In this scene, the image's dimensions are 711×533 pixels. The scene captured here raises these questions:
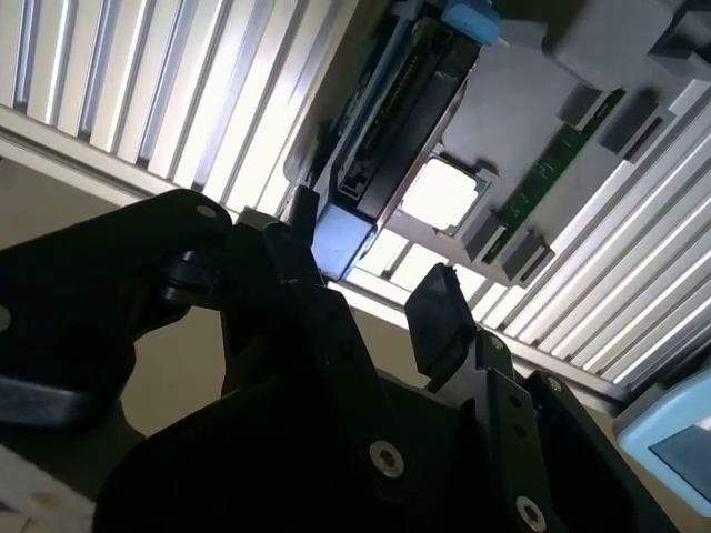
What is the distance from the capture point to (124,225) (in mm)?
85

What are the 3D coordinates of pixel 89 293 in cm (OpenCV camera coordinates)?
(-4.2, 0.4, 6.8)

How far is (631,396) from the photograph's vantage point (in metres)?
0.436

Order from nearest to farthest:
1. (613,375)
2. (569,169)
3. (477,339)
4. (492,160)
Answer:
(477,339)
(569,169)
(492,160)
(613,375)

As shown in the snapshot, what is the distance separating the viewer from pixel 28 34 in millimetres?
267

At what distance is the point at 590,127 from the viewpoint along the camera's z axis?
0.880 feet

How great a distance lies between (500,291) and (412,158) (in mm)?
246

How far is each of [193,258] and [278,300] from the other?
0.065 ft

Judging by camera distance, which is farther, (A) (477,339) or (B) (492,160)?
(B) (492,160)

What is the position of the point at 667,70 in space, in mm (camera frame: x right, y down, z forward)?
(195, -126, 273)

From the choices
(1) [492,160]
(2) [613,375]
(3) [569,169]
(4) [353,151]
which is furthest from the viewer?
(2) [613,375]

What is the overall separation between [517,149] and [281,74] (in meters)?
0.165

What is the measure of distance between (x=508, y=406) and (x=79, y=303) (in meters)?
0.077

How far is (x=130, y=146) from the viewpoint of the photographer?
30.3 cm

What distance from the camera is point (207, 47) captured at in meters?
0.271

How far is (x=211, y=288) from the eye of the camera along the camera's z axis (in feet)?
0.309

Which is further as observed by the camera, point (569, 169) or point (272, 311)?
point (569, 169)

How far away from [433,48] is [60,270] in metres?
0.118

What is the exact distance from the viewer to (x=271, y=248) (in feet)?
0.332

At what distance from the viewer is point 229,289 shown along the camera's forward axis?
9.6cm

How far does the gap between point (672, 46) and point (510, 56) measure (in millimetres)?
91

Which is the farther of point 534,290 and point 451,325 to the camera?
point 534,290

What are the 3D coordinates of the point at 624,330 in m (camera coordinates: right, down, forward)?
(0.242, 0.054, 0.392)
